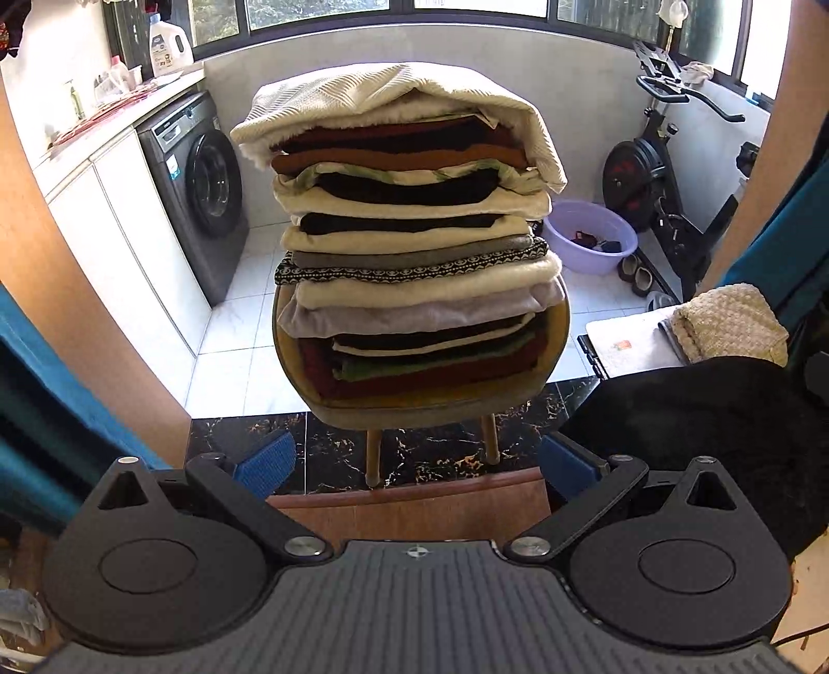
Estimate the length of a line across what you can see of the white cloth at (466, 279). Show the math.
Actual size: about 42.3 cm
Edges: (297, 300), (560, 269)
Size in the image = sqrt((560 - 297)^2 + (300 - 269)^2) = 265 px
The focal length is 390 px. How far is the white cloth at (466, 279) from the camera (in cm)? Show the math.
Distance = focal length * actual size / size in the image = 390 * 42.3 / 265 = 62.3 cm
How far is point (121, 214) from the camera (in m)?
0.818
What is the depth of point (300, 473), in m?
1.015
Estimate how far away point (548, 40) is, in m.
1.229
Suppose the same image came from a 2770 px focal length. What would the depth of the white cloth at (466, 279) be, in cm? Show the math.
Distance = focal length * actual size / size in the image = 2770 * 42.3 / 265 = 442.2 cm
